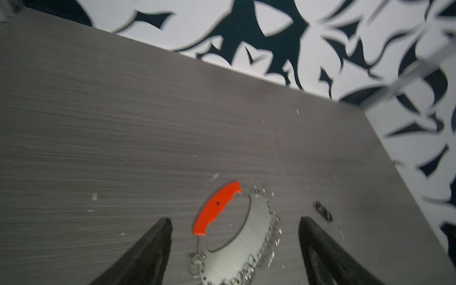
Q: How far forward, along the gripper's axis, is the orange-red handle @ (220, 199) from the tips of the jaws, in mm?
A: 158 mm
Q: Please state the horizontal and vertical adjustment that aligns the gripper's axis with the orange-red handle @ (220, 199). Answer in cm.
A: 2.1 cm left and 14.7 cm down
